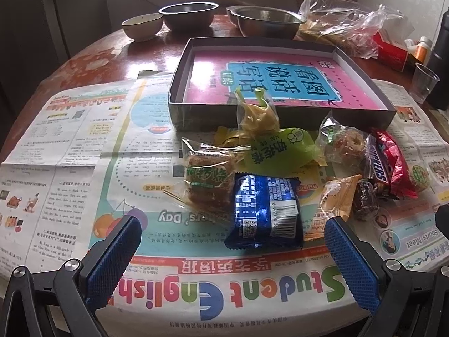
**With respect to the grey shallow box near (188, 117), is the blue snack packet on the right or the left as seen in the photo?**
Right.

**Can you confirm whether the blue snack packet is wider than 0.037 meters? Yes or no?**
Yes.

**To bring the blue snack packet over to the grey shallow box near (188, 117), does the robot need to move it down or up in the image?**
Up.

